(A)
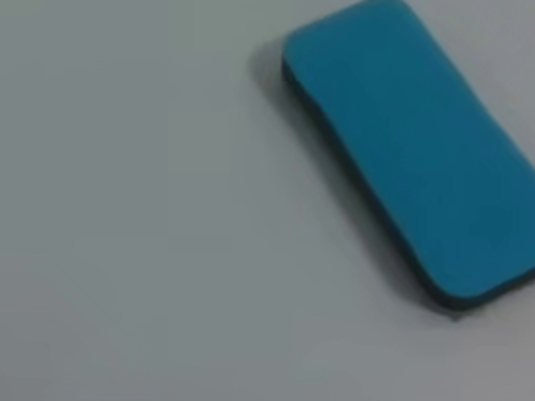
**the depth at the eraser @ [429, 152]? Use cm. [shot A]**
approximately 36.9 cm

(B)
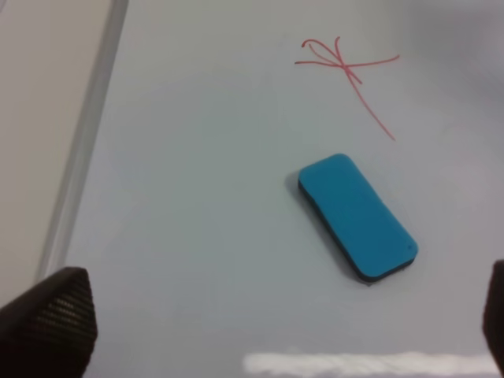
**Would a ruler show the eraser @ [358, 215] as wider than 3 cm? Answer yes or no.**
yes

